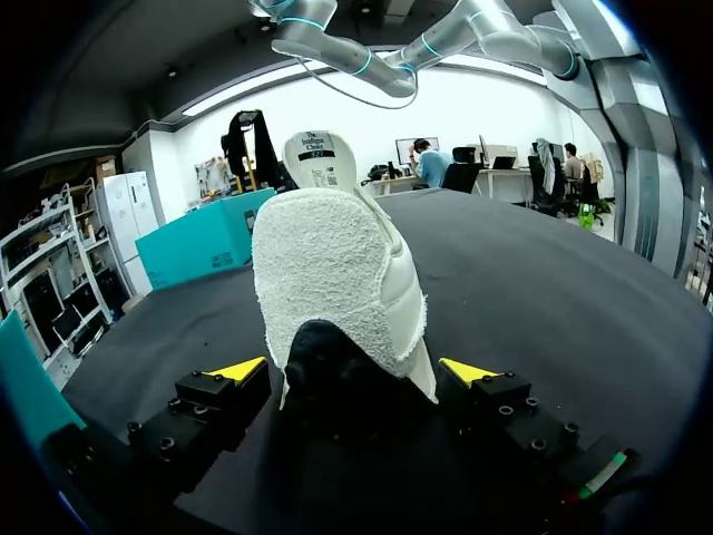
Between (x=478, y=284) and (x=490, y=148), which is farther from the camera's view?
(x=490, y=148)

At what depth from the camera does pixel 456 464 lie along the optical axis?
2.91 inches

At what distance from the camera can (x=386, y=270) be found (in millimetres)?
77

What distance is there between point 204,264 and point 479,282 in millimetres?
486

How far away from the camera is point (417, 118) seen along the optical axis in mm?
2660

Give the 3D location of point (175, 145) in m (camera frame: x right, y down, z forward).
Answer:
(-2.892, -2.068, 2.552)

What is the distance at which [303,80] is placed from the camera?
2411mm

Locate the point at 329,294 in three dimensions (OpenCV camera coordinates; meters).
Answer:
(-0.008, 0.007, 0.074)

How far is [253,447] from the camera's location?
98 millimetres

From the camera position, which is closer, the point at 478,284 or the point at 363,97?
the point at 478,284

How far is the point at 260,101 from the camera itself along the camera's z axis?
249.1 cm

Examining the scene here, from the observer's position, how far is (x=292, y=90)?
8.082 ft

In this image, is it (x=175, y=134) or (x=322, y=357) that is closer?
(x=322, y=357)

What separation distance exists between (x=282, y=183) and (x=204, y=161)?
5.500 ft

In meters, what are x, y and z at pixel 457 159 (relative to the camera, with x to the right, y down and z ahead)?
(0.950, -1.047, 1.846)

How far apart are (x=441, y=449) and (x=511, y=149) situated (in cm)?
416.3

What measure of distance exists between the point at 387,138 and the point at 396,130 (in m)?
0.175

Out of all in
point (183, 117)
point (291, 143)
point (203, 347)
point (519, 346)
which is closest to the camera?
point (519, 346)

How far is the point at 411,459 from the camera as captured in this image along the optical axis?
0.084 metres

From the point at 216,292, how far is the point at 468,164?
2.181 meters

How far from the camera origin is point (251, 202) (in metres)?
0.513

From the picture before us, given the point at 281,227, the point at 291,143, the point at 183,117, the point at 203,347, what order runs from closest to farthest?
the point at 281,227, the point at 291,143, the point at 203,347, the point at 183,117

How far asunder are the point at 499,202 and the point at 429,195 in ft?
0.966
